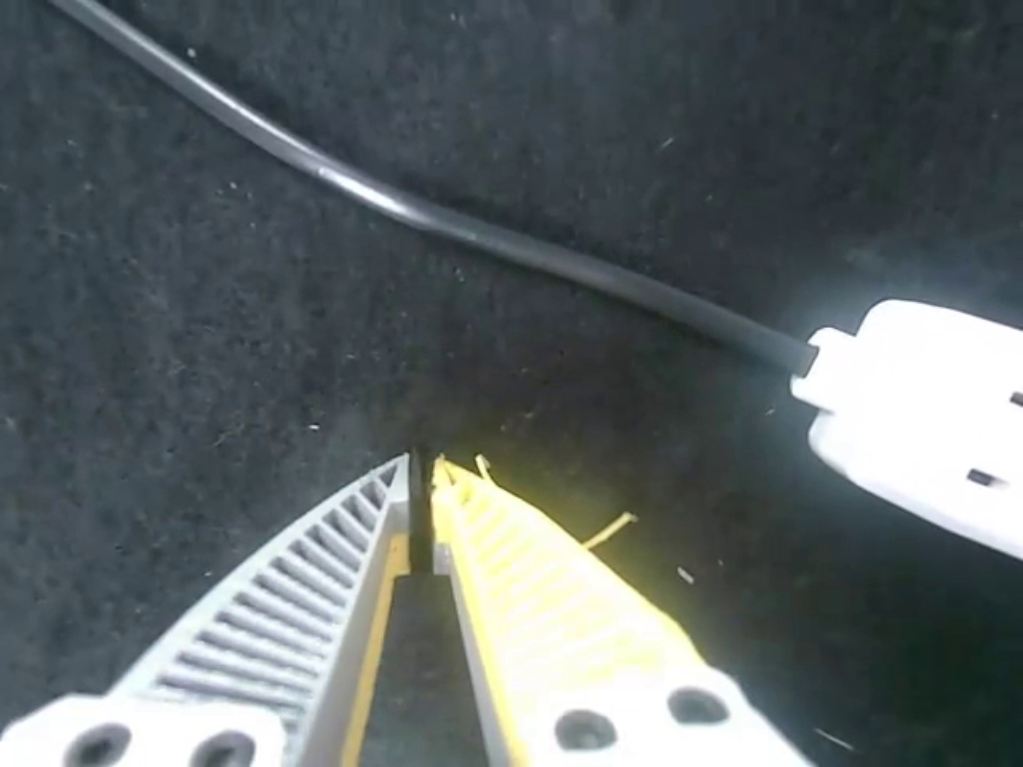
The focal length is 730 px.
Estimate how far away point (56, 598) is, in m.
0.125
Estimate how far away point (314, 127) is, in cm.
11.3
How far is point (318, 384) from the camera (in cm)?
11.9
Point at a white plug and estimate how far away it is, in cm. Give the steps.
Position in the image: (918, 395)
Edge pixels: (907, 302), (907, 508)
Apparent size = 508 − 302 = 206 px
True size ≈ 2.9 cm
Distance = focal length × true size / apparent size = 730 × 2.9 / 206 = 10.3 cm
